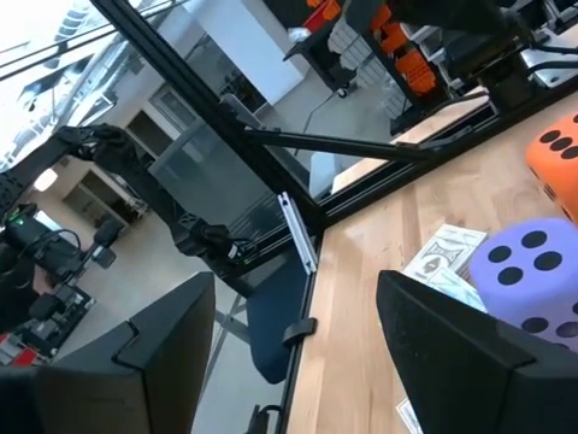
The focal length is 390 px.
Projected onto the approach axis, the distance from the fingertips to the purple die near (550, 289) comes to 13cm.
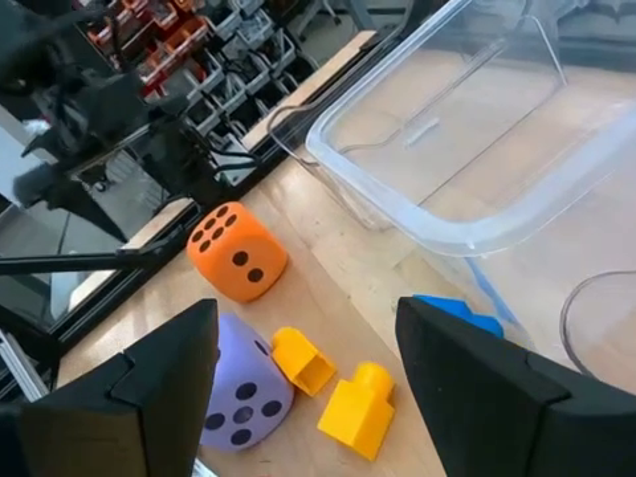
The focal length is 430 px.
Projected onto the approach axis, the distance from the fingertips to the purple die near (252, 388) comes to 16cm.
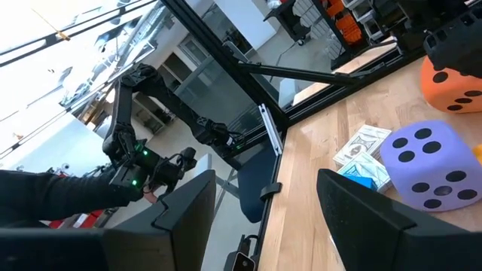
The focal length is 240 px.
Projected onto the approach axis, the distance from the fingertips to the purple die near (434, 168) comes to 13cm.
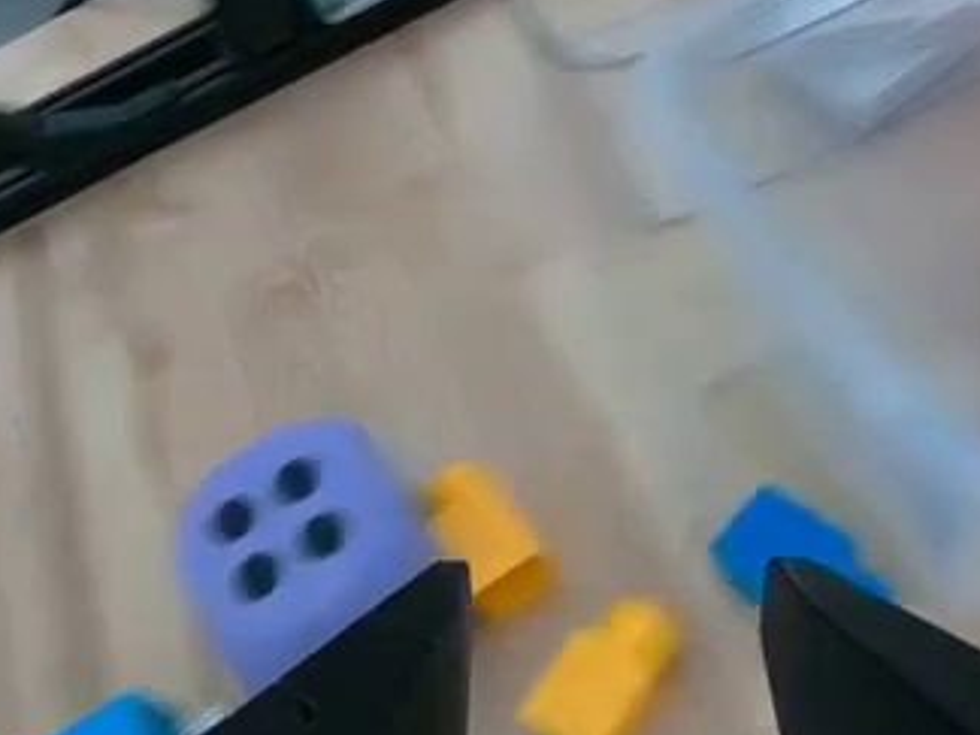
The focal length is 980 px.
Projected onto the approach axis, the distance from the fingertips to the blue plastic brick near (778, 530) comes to 21cm.
